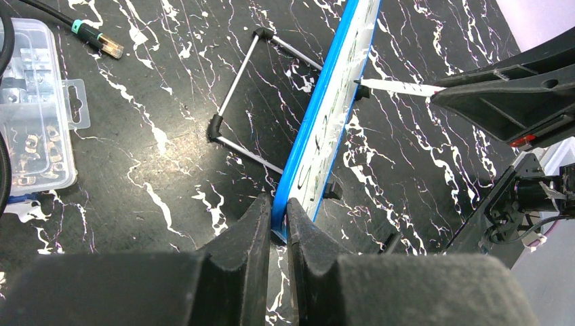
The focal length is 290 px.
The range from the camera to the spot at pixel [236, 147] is 32.6cm.
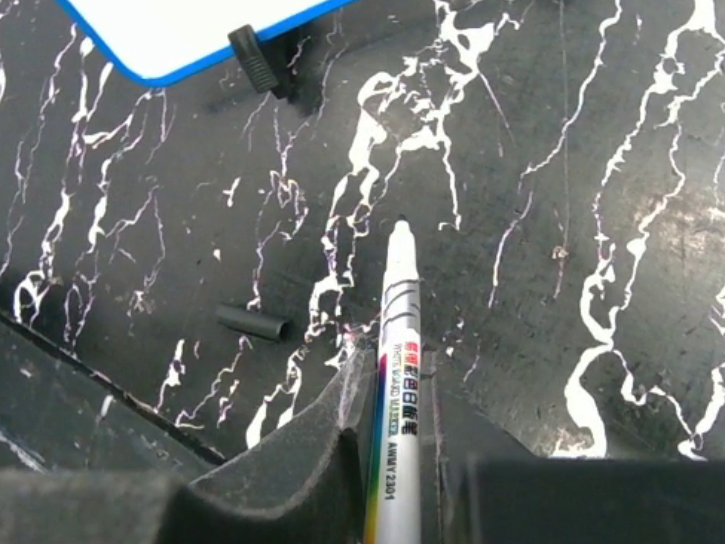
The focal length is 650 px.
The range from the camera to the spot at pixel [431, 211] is 30.1cm.
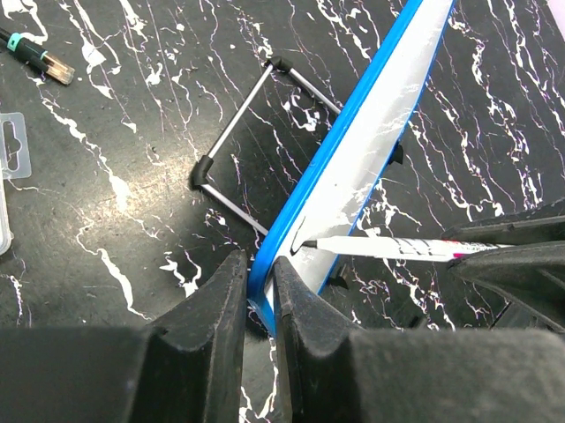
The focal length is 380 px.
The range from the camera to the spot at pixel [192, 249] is 30.7cm.
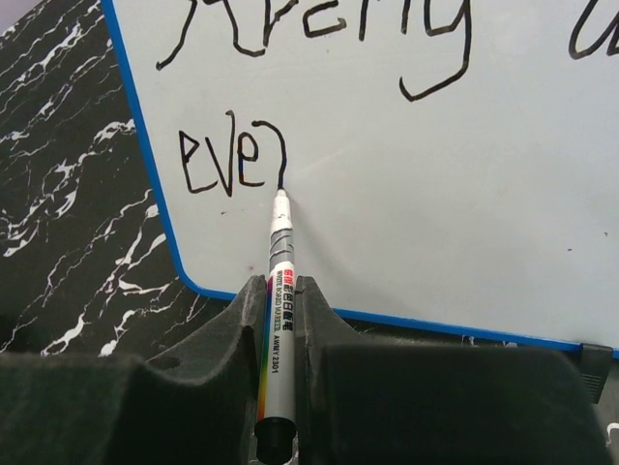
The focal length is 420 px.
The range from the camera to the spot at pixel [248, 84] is 18.7cm.
